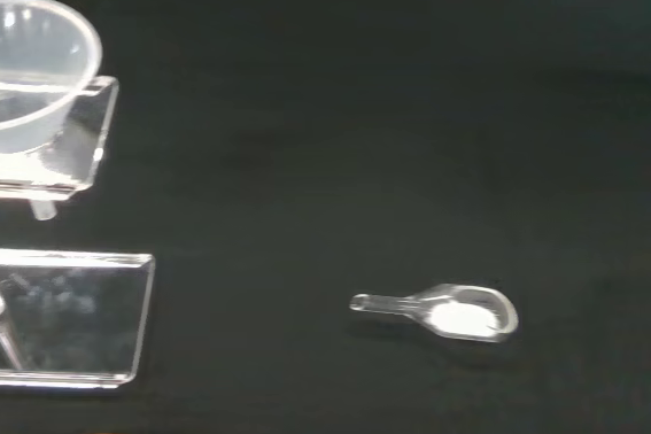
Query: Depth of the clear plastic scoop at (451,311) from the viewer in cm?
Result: 47.0
